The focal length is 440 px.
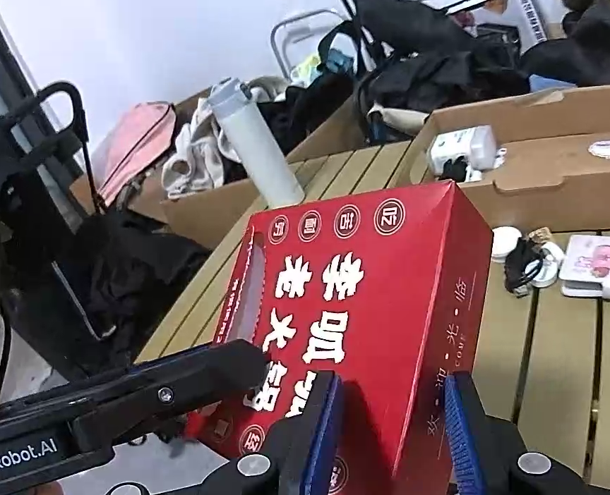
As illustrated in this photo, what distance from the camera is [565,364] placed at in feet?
0.91

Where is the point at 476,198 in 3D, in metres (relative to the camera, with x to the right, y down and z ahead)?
(0.165, -0.050, 0.399)

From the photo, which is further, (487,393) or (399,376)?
(487,393)

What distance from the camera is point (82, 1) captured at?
152.8 centimetres

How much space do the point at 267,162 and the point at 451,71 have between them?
372mm

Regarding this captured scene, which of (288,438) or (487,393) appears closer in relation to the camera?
(288,438)

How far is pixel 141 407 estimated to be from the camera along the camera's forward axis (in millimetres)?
122

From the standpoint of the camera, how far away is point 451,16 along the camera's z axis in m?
0.91

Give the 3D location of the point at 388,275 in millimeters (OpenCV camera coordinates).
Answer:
(25, 8, 129)

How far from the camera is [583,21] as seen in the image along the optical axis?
47.3 cm

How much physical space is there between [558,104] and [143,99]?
1743mm

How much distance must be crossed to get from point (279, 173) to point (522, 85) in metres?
0.46

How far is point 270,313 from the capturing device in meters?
0.16

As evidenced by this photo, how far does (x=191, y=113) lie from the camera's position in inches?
65.22

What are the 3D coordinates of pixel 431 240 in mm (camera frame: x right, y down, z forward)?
(36, -2, 123)

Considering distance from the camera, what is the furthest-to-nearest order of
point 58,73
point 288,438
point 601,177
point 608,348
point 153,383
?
point 58,73 → point 601,177 → point 608,348 → point 153,383 → point 288,438

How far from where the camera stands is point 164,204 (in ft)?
3.61

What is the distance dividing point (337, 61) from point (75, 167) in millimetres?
1224

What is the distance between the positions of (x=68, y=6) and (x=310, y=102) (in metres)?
1.53

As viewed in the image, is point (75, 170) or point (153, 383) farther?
point (75, 170)

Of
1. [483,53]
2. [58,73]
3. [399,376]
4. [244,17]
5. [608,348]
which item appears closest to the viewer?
[399,376]

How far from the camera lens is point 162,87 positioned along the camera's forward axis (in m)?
1.69

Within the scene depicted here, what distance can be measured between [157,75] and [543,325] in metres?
1.76
